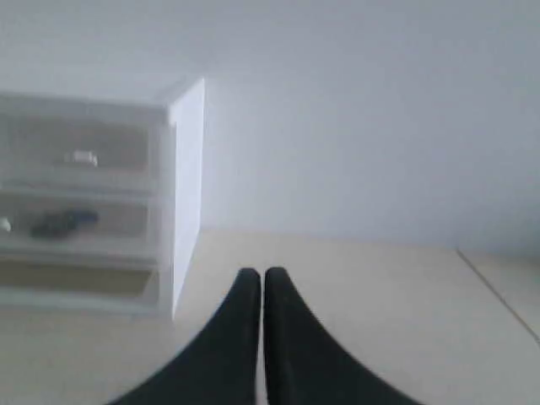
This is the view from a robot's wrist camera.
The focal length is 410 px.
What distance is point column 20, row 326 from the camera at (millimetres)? 414 millimetres
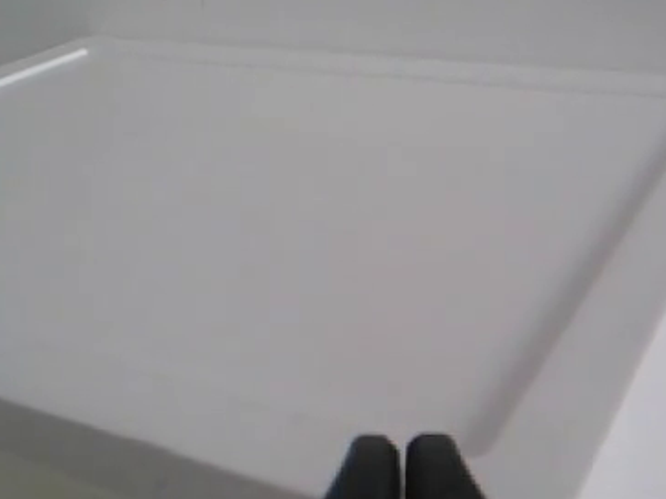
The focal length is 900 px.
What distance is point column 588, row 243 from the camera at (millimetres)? 226 millimetres
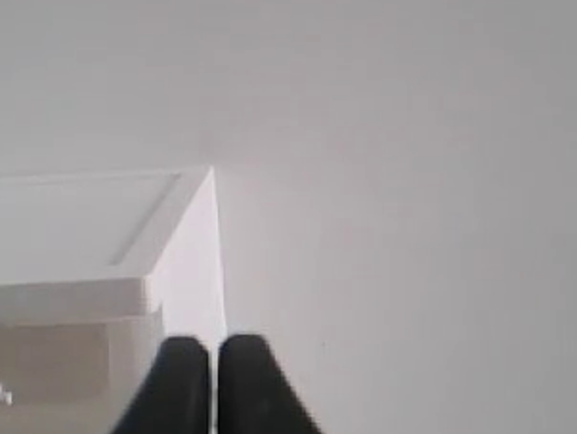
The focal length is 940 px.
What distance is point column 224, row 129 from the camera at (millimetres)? 641 millimetres
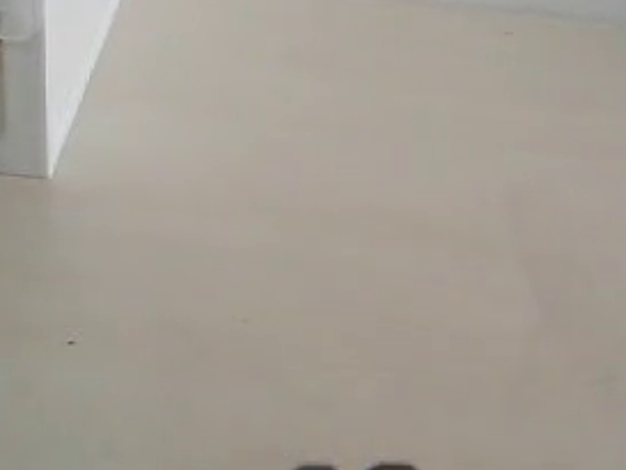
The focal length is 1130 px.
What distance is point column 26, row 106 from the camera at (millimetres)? 419 millimetres
